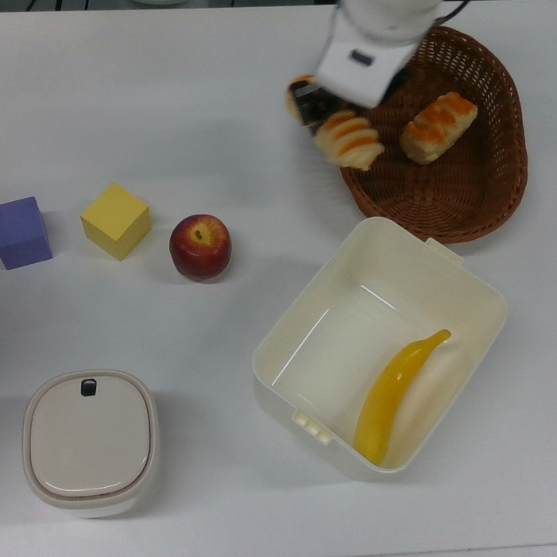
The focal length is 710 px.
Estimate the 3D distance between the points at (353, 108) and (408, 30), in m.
0.218
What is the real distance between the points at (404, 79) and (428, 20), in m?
0.160
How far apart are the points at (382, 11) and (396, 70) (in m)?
0.056
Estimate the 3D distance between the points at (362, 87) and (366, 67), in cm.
1.9
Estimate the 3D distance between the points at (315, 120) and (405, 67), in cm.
11.3
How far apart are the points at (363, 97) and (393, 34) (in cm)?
5.9
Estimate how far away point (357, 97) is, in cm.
65.1
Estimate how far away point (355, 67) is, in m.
0.641
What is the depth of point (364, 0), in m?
0.617
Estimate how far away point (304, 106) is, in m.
0.765
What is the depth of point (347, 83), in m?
0.642
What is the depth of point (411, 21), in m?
0.616
